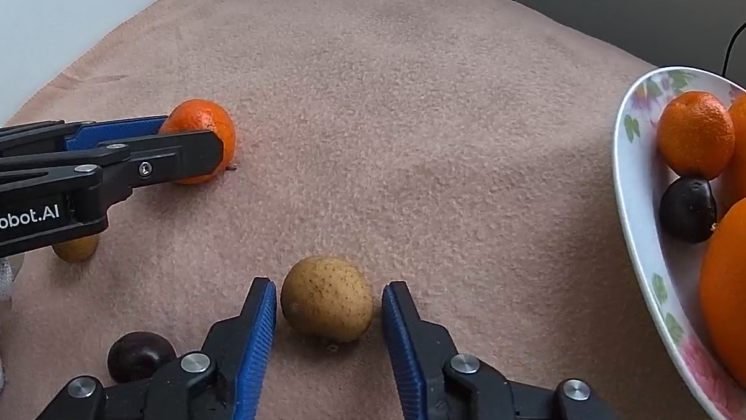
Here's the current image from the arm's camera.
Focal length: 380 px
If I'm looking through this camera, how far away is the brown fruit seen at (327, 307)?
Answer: around 10.9 centimeters
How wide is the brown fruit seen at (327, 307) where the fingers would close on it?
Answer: around 3.0 centimeters
